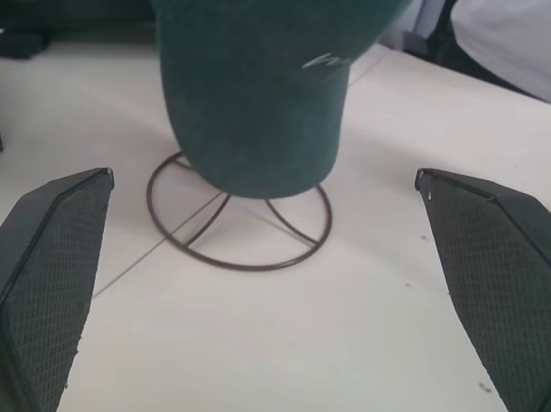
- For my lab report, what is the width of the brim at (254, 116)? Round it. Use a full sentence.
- The breadth of the brim at (254, 116) is about 12 cm.
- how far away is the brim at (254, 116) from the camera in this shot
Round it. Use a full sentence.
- The camera is separated from the brim at (254, 116) by 25 cm.
